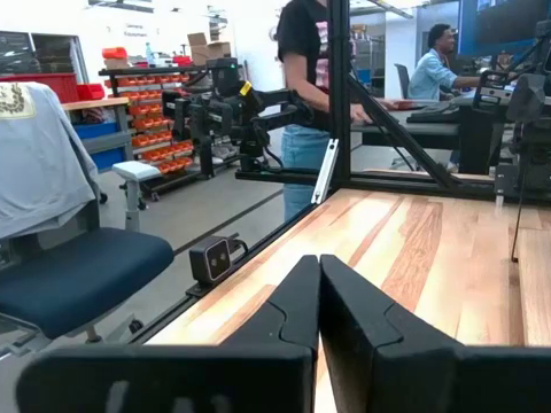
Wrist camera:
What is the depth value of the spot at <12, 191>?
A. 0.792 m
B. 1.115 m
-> B
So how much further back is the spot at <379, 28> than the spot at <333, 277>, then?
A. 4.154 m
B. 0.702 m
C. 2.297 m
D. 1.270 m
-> A
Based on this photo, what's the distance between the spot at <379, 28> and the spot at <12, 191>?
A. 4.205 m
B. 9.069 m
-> A
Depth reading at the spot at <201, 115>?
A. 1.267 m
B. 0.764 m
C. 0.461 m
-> B
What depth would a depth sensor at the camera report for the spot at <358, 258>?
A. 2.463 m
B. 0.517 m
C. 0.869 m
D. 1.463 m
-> B
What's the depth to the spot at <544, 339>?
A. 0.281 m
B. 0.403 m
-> A
